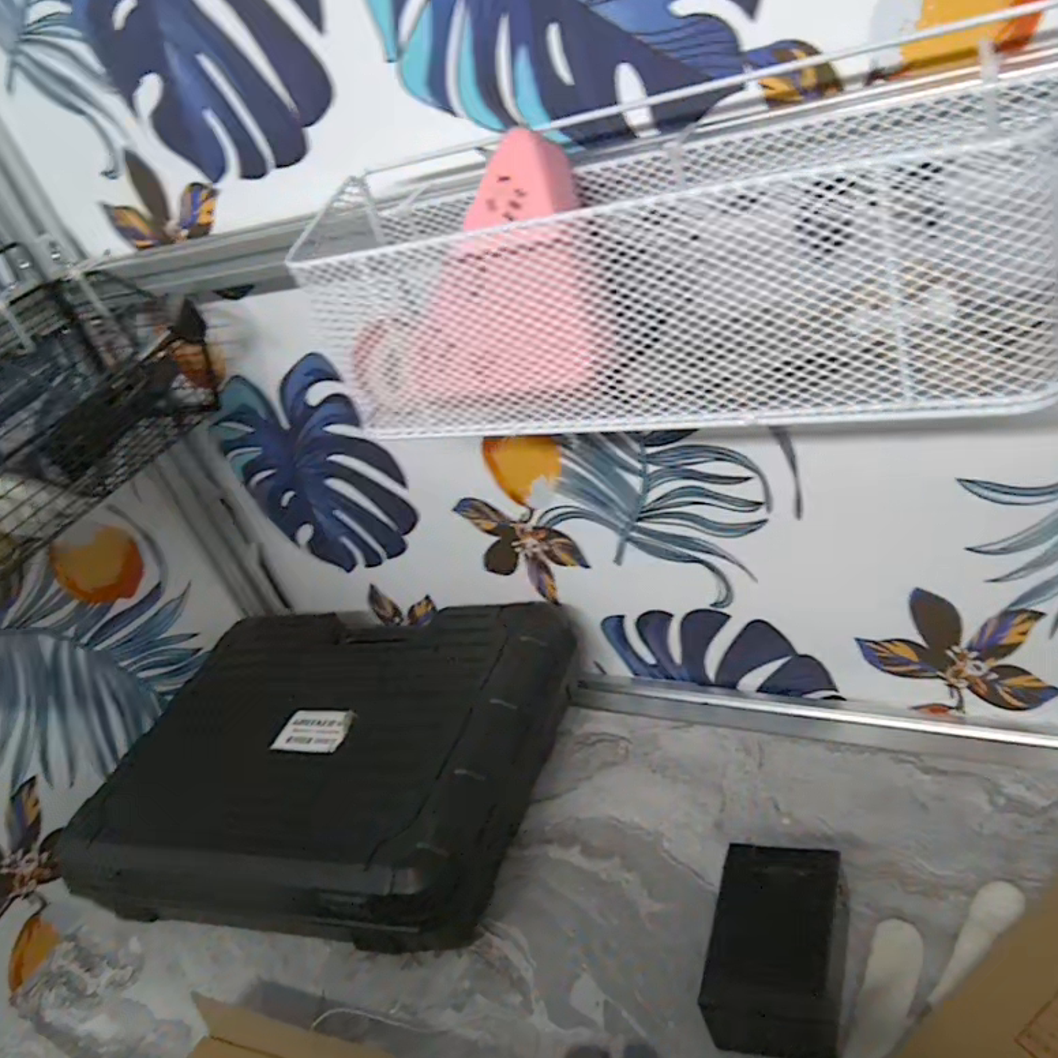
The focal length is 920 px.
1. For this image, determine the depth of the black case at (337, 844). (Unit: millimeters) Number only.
630
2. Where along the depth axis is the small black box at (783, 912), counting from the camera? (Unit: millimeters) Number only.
531
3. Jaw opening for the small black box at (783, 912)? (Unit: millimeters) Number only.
77
